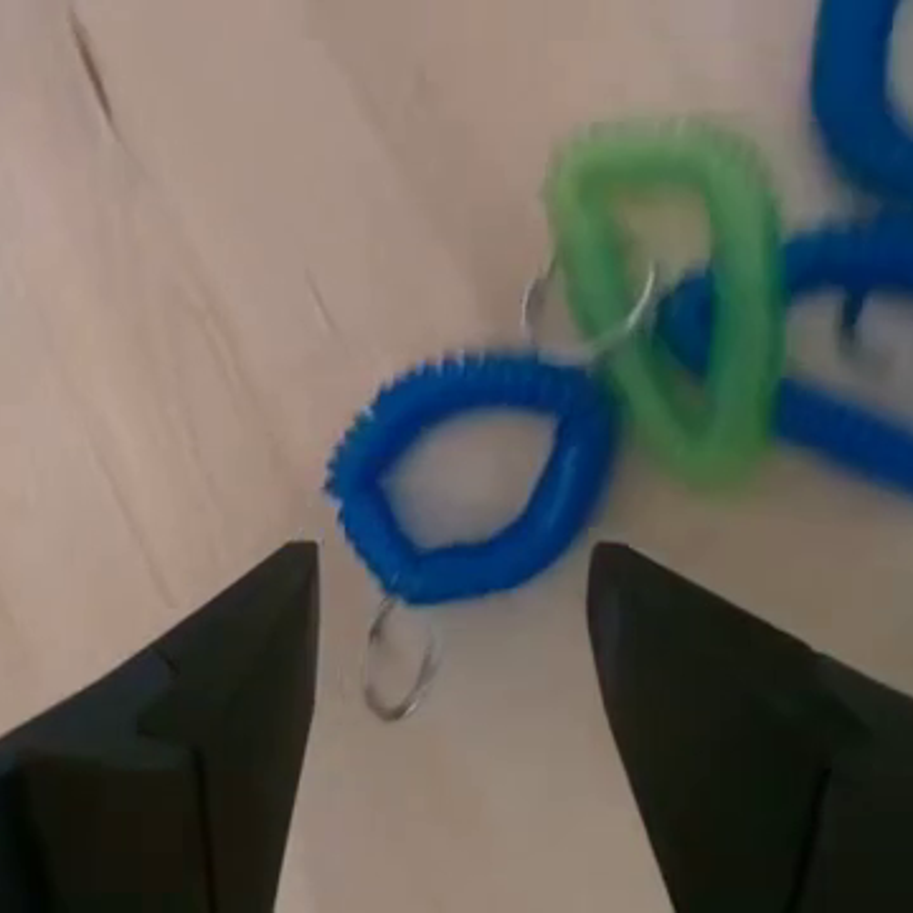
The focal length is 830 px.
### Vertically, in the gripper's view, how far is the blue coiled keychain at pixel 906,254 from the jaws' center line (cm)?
4.2 cm up.

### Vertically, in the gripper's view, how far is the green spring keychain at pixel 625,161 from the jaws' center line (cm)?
5.4 cm up.

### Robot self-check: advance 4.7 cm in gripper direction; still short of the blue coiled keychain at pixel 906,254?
No.

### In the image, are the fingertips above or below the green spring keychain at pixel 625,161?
Below.

